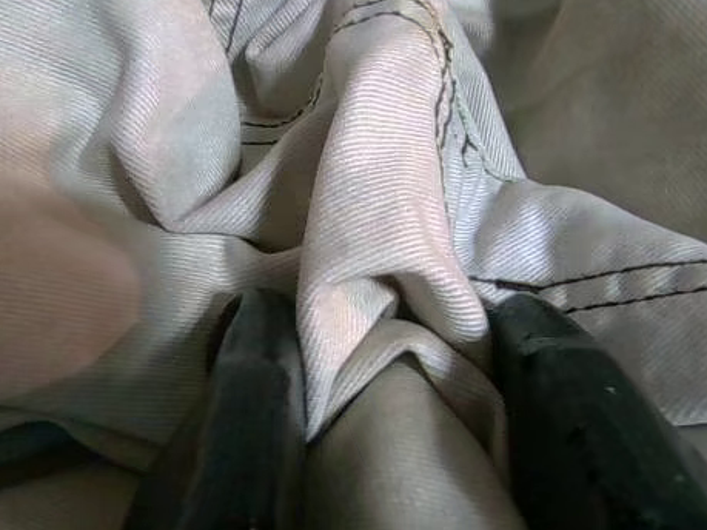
Operator: The spot at (154, 375) is how far from the camera in m? Return JSON.
Robot: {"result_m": 0.085}
Operator: How far from the camera would you say the spot at (85, 368) is in m? Return JSON.
Robot: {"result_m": 0.084}
Operator: What's the range from the camera to the spot at (127, 128) in m? Return JSON.
Robot: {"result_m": 0.093}
Operator: What is the distance between the camera and the spot at (185, 236) in m? Return JSON.
Robot: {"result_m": 0.101}
Operator: Looking at this photo, what's the depth of the spot at (652, 281) in m? Return JSON.
Robot: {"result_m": 0.089}
